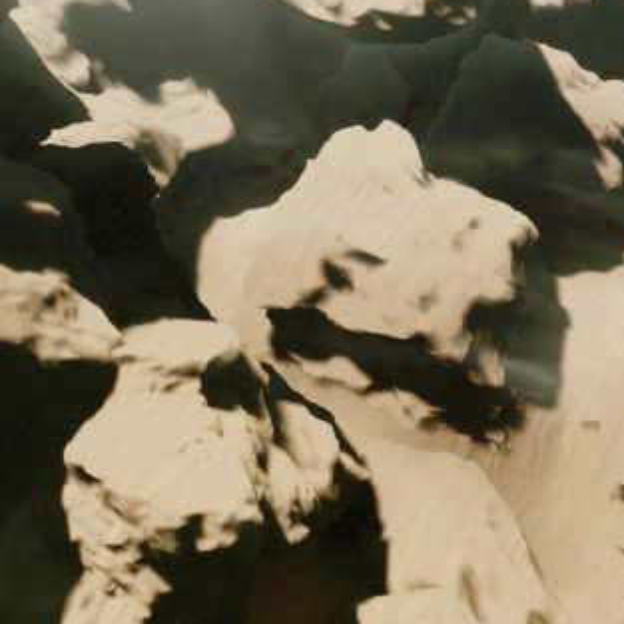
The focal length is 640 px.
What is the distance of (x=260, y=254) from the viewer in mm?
38263

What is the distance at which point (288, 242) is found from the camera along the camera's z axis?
38.4 metres

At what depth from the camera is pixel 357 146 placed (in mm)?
41384

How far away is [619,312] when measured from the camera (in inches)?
1636

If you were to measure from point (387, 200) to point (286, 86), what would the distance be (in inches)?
918

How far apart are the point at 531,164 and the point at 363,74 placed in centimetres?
2070

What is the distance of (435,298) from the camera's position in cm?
3495

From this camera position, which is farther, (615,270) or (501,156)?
(501,156)

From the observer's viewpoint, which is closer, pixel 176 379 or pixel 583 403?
pixel 176 379

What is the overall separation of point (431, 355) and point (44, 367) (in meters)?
20.0

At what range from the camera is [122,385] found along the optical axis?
802 inches

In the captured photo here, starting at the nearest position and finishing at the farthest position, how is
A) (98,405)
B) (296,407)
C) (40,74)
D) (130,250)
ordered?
(98,405), (296,407), (130,250), (40,74)

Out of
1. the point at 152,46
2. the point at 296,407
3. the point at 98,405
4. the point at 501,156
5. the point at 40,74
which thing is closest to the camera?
the point at 98,405

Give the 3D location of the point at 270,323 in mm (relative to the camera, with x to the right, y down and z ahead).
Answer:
(-2352, 1027, 38257)

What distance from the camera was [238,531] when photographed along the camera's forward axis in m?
16.8

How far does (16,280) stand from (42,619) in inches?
397

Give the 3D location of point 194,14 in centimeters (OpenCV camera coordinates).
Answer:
(-900, -2253, 5678)

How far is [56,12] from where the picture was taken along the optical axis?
4892cm

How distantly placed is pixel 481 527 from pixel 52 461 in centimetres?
1591

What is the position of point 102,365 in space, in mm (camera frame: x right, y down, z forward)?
(-6503, 1867, 20486)

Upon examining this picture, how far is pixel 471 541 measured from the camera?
75.5 feet

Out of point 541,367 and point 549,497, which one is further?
point 541,367

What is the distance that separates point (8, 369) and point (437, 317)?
21.5 meters
